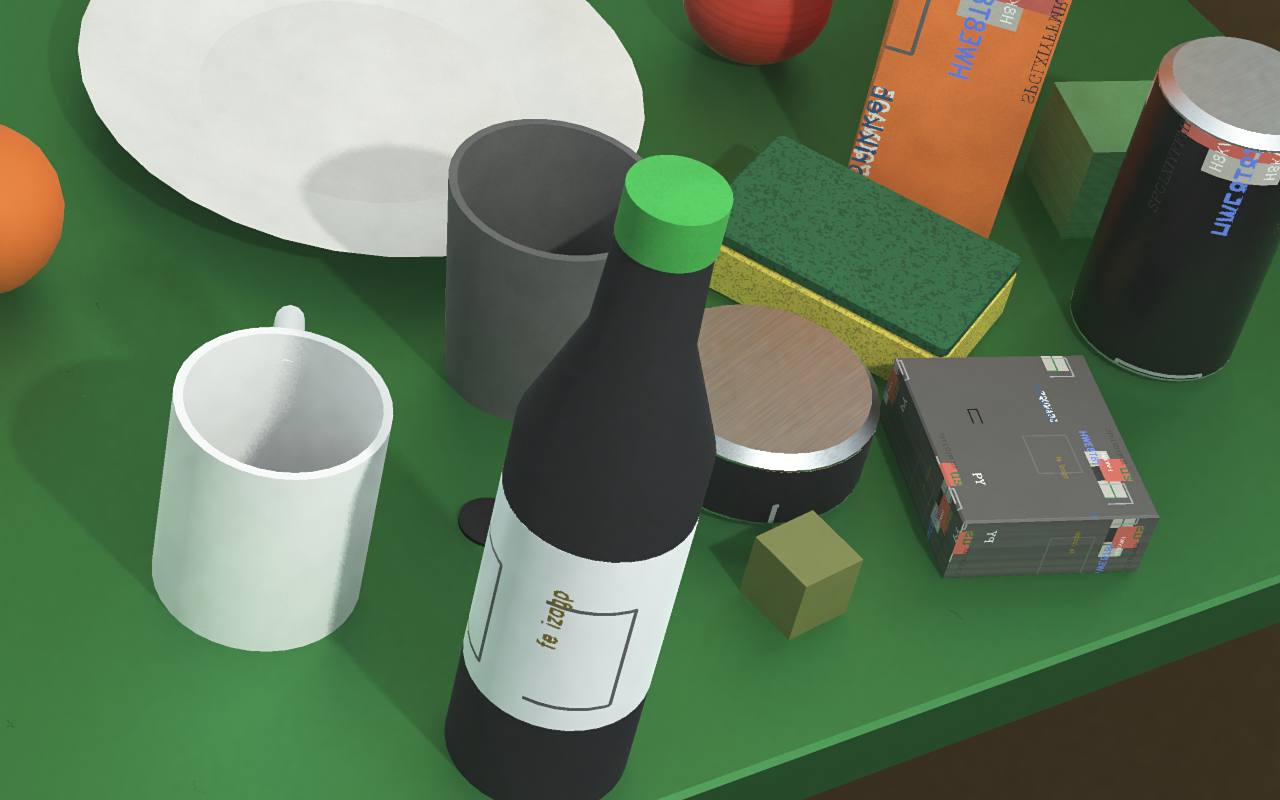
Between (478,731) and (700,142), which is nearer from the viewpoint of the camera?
(478,731)

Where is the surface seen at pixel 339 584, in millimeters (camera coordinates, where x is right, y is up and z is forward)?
(-97, -59, 989)

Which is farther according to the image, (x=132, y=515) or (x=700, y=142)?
(x=700, y=142)

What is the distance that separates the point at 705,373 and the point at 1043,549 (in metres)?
0.134

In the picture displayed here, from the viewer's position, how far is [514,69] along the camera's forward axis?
1.238 meters

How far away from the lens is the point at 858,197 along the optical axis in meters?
1.182

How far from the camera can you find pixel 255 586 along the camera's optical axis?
973mm

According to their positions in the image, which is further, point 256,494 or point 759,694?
point 759,694

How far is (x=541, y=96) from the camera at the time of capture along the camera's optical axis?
1226 millimetres

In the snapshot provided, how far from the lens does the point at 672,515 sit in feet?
2.906

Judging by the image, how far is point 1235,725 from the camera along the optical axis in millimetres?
1722

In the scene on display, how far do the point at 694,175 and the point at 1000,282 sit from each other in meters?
0.342

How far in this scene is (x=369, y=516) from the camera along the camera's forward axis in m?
0.983

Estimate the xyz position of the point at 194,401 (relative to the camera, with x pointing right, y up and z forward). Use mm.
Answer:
(-143, 0, 986)

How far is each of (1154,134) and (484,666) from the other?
34.8cm

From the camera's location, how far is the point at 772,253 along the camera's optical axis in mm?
1147

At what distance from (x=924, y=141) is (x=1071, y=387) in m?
0.128
